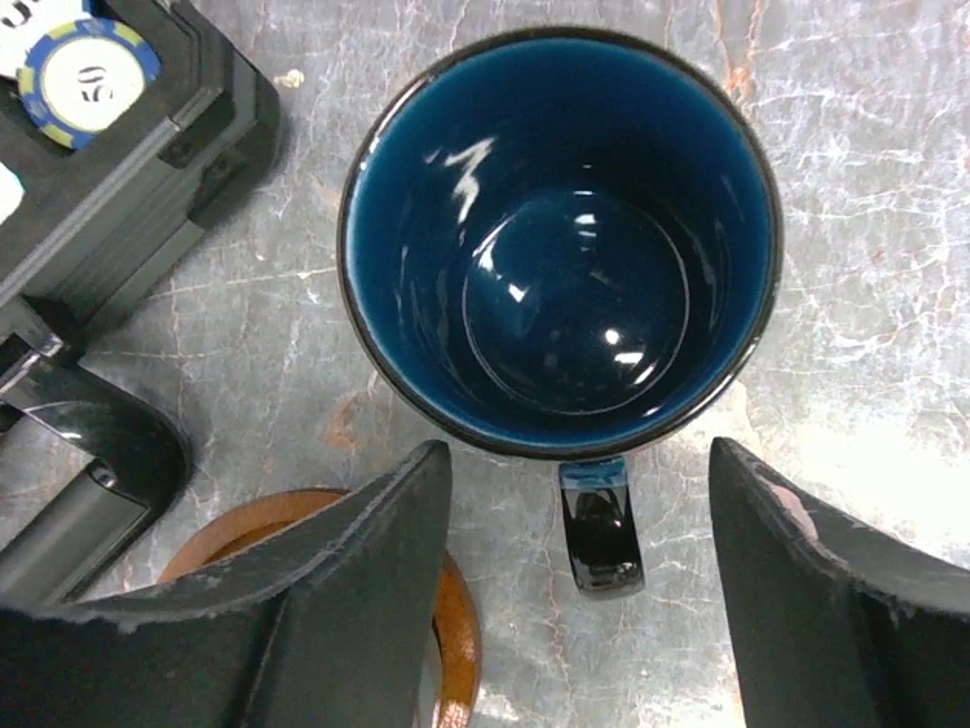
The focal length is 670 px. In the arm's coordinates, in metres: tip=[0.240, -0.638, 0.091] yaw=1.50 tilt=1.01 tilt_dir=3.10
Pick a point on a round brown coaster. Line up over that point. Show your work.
Round brown coaster: pixel (255, 520)
Where the gripper would land: (577, 456)
Offset right in the image ≈ -0.108 m
Offset up in the image ≈ -0.020 m
Image right, in the arm's axes = (cos(yaw), sin(yaw)) = (cos(1.50), sin(1.50)) = (0.071, 0.997)
Image up, in the arm's axes = (-sin(yaw), cos(yaw)) = (-0.997, 0.071)
Move = offset right * image right + offset up * image up = -0.108 * (0.071, 0.997) + (-0.020) * (-0.997, 0.071) = (0.012, -0.109) m
Target = tip + move = (0.240, -0.638) + (0.012, -0.109) = (0.252, -0.747) m
Length of the move = sqrt(0.012^2 + (-0.109)^2) = 0.110 m
Lined up before moving (within 0.02 m)? 0.110 >= 0.02, so no
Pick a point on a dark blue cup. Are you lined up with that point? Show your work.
Dark blue cup: pixel (559, 222)
Where the gripper would land: (577, 456)
Offset right in the image ≈ -0.007 m
Offset up in the image ≈ 0.066 m
Image right, in the arm's axes = (cos(yaw), sin(yaw)) = (cos(1.50), sin(1.50)) = (0.071, 0.997)
Image up, in the arm's axes = (-sin(yaw), cos(yaw)) = (-0.997, 0.071)
Move = offset right * image right + offset up * image up = -0.007 * (0.071, 0.997) + 0.066 * (-0.997, 0.071) = (-0.066, -0.002) m
Target = tip + move = (0.240, -0.638) + (-0.066, -0.002) = (0.174, -0.640) m
Length of the move = sqrt((-0.066)^2 + (-0.002)^2) = 0.066 m
Lined up (within 0.02 m)? 0.066 >= 0.02, so no
